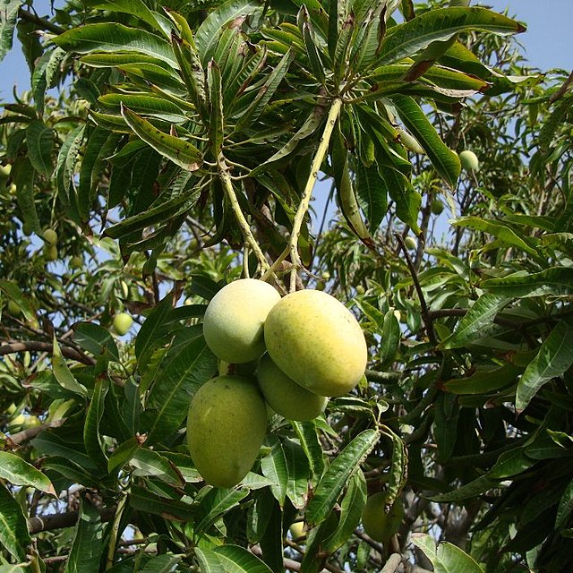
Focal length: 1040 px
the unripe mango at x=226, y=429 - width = 7 cm
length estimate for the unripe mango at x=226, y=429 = 10 cm
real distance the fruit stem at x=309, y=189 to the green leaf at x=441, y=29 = 24 cm
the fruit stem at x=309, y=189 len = 18 cm
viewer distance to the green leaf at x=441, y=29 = 103 cm
